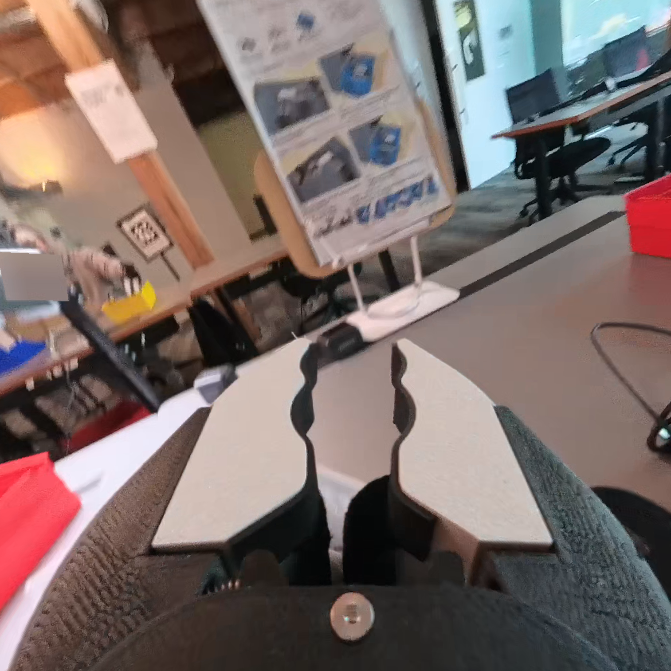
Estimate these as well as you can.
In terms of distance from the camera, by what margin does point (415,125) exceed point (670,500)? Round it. roughly 42 cm
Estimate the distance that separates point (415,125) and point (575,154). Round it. roughly 271 cm
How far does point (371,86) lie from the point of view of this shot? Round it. roughly 67 cm
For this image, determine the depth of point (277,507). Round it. roughly 7 cm
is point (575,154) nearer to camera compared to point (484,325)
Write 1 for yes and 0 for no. 0
